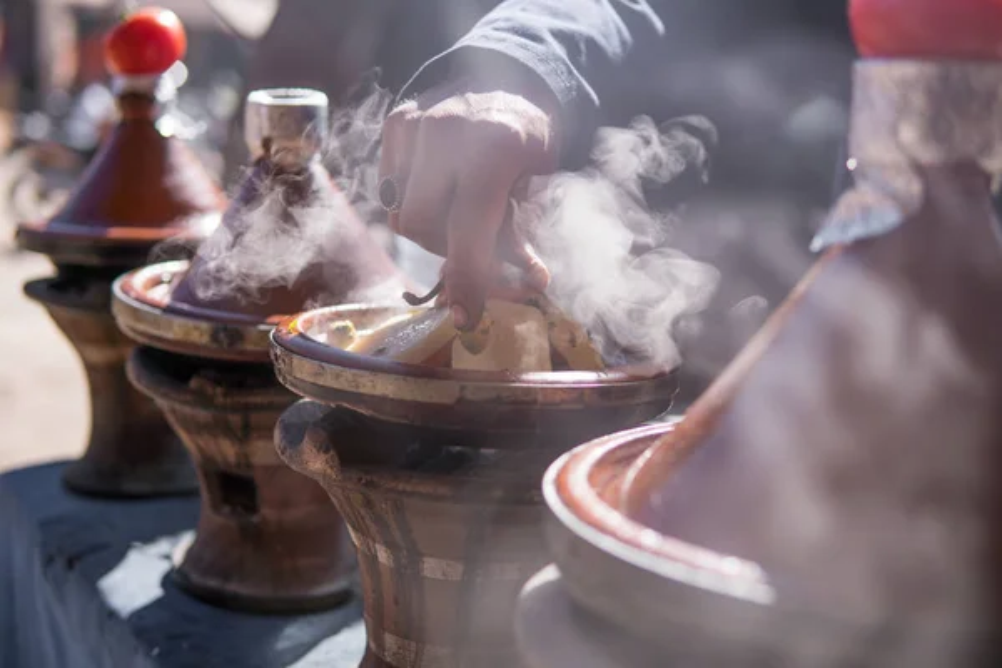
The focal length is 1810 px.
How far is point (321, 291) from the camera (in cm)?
150.1
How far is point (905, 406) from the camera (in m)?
0.890
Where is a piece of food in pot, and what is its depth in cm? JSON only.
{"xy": [408, 338], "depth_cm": 129.3}
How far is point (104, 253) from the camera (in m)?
1.824
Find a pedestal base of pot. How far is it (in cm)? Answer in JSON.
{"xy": [246, 491], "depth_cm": 155.9}
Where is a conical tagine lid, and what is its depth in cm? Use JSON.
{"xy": [286, 227], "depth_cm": 152.0}
